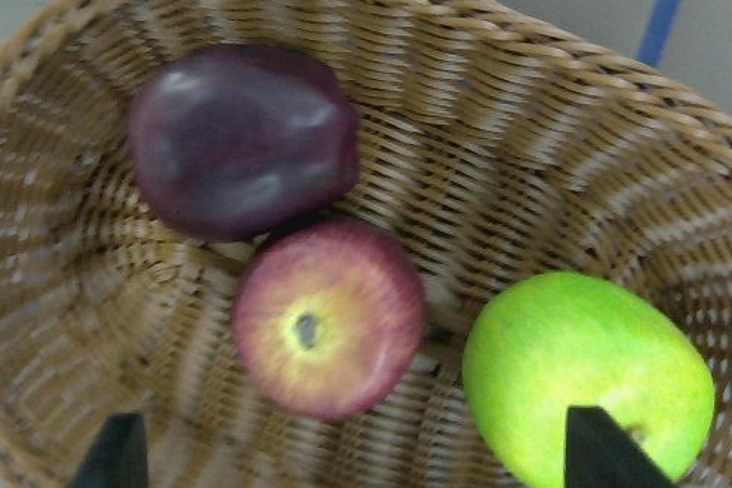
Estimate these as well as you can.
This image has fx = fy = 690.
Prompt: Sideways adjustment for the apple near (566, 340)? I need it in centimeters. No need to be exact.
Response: 8 to the right

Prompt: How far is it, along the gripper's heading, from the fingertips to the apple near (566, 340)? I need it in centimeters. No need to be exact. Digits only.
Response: 8

